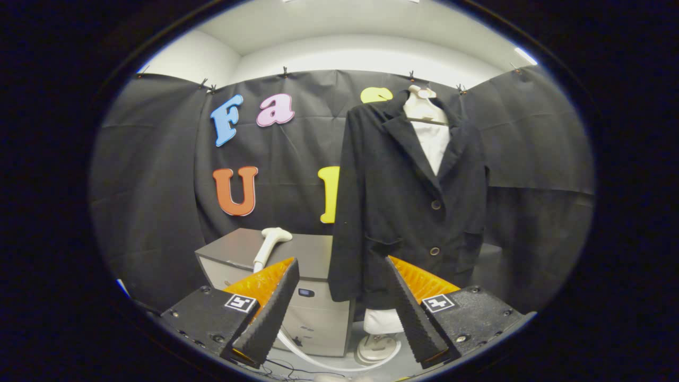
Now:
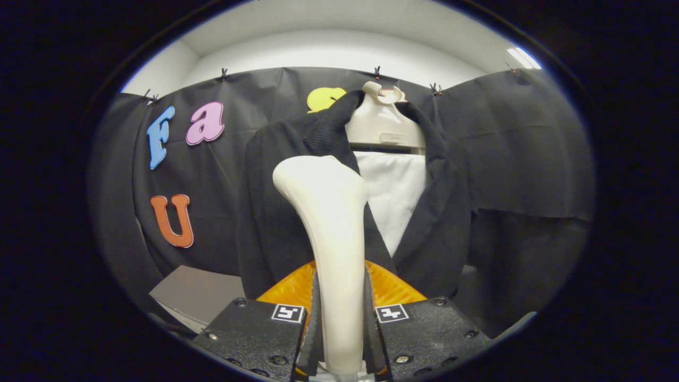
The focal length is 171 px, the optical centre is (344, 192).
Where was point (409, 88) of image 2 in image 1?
[439, 89]
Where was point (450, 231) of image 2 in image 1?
[467, 171]
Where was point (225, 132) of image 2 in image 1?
[295, 117]
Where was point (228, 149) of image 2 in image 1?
[298, 131]
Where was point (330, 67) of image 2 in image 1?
[374, 71]
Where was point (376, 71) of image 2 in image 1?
[411, 74]
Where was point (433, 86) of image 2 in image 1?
[458, 86]
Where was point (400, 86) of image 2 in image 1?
[431, 87]
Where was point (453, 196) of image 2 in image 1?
[466, 150]
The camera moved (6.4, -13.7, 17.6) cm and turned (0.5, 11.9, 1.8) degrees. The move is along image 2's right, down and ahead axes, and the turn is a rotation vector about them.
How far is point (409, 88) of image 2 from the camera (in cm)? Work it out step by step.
In image 1: (439, 89)
Lens distortion: too large to triangulate
Depth by eye ≈ 75.0 cm
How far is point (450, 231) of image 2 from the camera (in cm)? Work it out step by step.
In image 1: (467, 171)
Lens distortion: too large to triangulate
Depth by eye ≈ 22.2 cm
